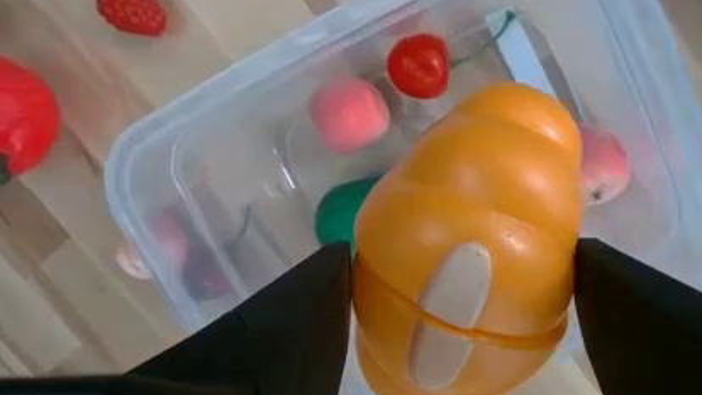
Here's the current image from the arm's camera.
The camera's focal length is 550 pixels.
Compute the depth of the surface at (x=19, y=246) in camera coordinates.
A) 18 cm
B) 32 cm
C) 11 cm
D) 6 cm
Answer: B
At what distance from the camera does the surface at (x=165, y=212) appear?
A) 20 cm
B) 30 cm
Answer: A
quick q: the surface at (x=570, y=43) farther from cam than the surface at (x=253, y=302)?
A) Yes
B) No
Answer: A
